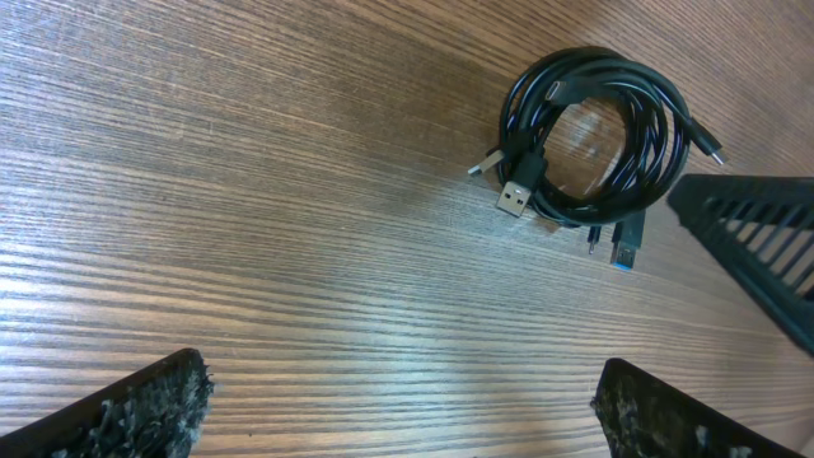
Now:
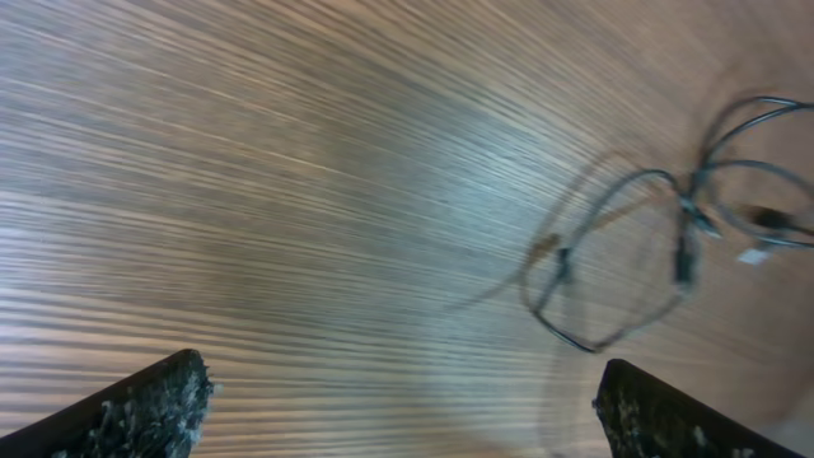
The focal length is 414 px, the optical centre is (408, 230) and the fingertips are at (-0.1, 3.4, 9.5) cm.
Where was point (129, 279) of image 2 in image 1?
[138, 237]
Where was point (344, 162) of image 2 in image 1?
[336, 117]
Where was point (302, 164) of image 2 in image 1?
[294, 120]
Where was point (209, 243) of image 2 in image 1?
[211, 201]
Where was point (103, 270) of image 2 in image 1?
[113, 228]
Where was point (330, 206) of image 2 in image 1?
[324, 162]
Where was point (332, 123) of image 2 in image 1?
[321, 78]
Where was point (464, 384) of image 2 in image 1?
[479, 349]
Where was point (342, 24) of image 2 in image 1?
out of view
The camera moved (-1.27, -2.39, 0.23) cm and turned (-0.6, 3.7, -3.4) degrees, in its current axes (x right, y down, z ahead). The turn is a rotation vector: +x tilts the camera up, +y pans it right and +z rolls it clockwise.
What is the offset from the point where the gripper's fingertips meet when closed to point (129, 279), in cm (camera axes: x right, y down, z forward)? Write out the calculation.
Match in image 1: (138, 237)
Lens distortion: small
With the camera's turn undone = (138, 237) rotated by (0.6, -3.7, 3.4) degrees = (98, 215)
Shift in y = 215 − 279 = -64 px
Pixels from centre = 215 − 230 = -15 px
Depth = (focal length × move down − pixels from centre × move ahead) / shift = (414 × (-2.39) − (-15) × 0.23) / (-64) = (-989.46 − (-3.45)) / (-64) = -986.01 / (-64) = 15.4 cm
Right of the camera = (x − centre x) × depth / focal length = (129 − 408) × 15.4 / 414 = -10.4 cm
Down from the camera = (y − centre y) × depth / focal length = (279 − 230) × 15.4 / 414 = 1.8 cm
Offset = (right, down, depth) − fingertips = (-10.4, 1.8, 15.4) − (-0.1, 3.4, 9.5) = (-10.3, -1.6, 5.9) cm
Would the fingertips close on that exact spot? no
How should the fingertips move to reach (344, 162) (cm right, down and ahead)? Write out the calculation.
Match in image 1: (336, 117)
Lens distortion: small
With the camera's turn undone = (336, 117) rotated by (0.6, -3.7, 3.4) degrees = (315, 106)
Shift in y = 106 − 162 = -56 px
Pixels from centre = 106 − 230 = -124 px
Depth = (focal length × move down − pixels from centre × move ahead) / shift = (414 × (-2.39) − (-124) × 0.23) / (-56) = (-989.46 − (-28.52)) / (-56) = -960.94 / (-56) = 17.2 cm
Right of the camera = (x − centre x) × depth / focal length = (344 − 408) × 17.2 / 414 = -2.7 cm
Down from the camera = (y − centre y) × depth / focal length = (162 − 230) × 17.2 / 414 = -2.8 cm
Offset = (right, down, depth) − fingertips = (-2.7, -2.8, 17.2) − (-0.1, 3.4, 9.5) = (-2.6, -6.2, 7.7) cm
Would the fingertips close on that exact spot? no
